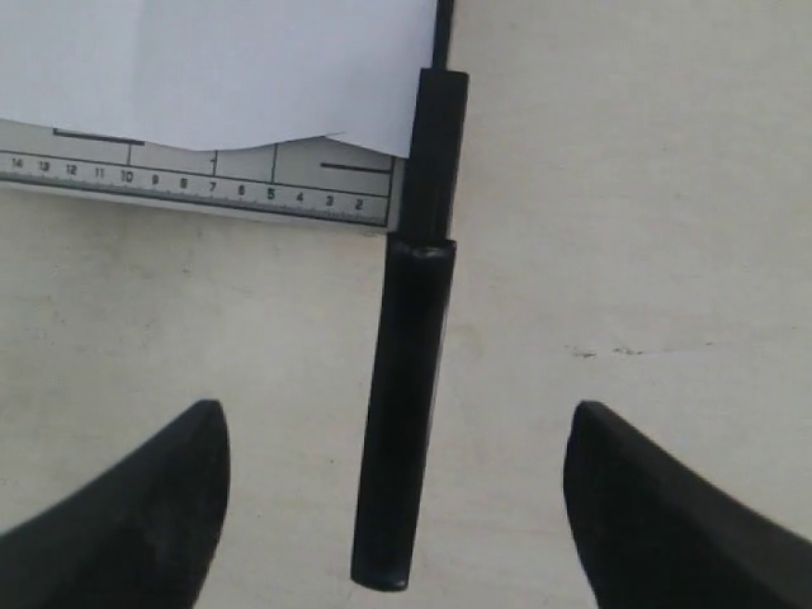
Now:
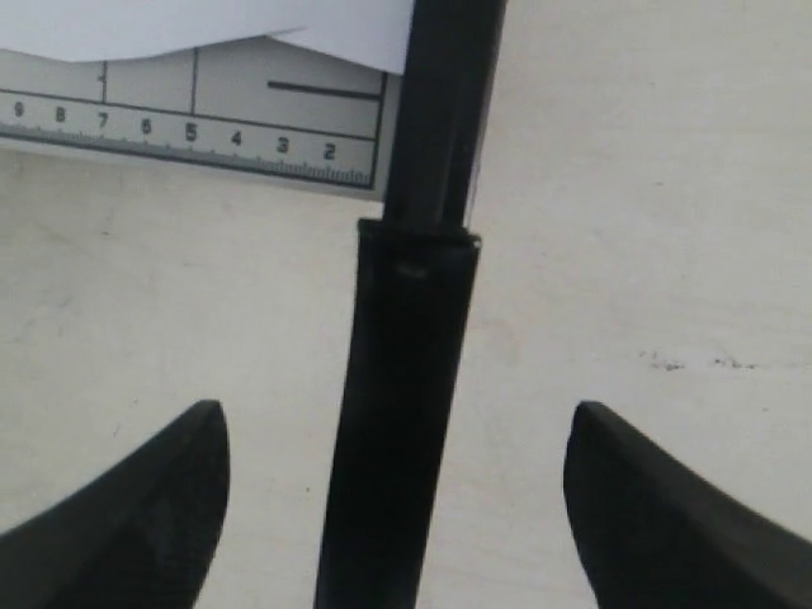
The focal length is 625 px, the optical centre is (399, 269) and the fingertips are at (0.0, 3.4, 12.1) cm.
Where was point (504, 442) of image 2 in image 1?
[475, 416]
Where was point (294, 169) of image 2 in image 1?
[336, 215]
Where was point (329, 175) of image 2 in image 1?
[358, 219]
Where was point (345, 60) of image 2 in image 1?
[371, 150]
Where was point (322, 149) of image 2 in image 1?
[355, 203]
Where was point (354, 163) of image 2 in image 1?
[374, 211]
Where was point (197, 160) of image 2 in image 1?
[273, 211]
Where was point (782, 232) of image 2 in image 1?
[651, 260]
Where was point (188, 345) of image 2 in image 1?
[242, 353]
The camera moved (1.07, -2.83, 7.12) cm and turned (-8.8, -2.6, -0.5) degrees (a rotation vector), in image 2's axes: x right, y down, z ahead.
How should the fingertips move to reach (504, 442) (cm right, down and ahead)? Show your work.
In image 1: (475, 416)
Lens distortion: small
Without the rotation = (475, 416) rotated by (8.8, 2.6, 0.5) degrees = (501, 319)
Parallax in y = 319 - 442 = -123 px
Pixels from centre = 319 - 269 = 50 px
Depth = (focal length · move down - pixels from centre · move ahead) / parallax = (625 · (-2.83) - 50 · 7.12) / (-123) = (-1768.75 - 356) / (-123) = -2124.75 / (-123) = 17.3 cm
Right of the camera = (x - centre x) · depth / focal length = (504 - 399) · 17.3 / 625 = 2.9 cm
Down from the camera = (y - centre y) · depth / focal length = (442 - 269) · 17.3 / 625 = 4.8 cm
From the fingertips = (right, down, depth) - fingertips = (2.9, 4.8, 17.3) - (0.0, 3.4, 12.1) = (2.9, 1.4, 5.2) cm
Is that point where the fingertips would close? no
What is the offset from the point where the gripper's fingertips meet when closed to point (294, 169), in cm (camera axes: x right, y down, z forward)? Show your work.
In image 1: (336, 215)
Lens distortion: small
Without the rotation = (336, 215) rotated by (8.8, 2.6, 0.5) degrees = (364, 116)
Parallax in x = 364 - 294 = 70 px
Pixels from centre = 364 - 399 = -35 px
Depth = (focal length · move right - pixels from centre · move ahead) / parallax = (625 · 1.07 - (-35) · 7.12) / 70 = (668.75 - (-249.2)) / 70 = 917.95 / 70 = 13.1 cm
Right of the camera = (x - centre x) · depth / focal length = (294 - 399) · 13.1 / 625 = -2.2 cm
Down from the camera = (y - centre y) · depth / focal length = (169 - 269) · 13.1 / 625 = -2.1 cm
From the fingertips = (right, down, depth) - fingertips = (-2.2, -2.1, 13.1) - (0.0, 3.4, 12.1) = (-2.2, -5.5, 1.0) cm
Is that point where the fingertips would close? no
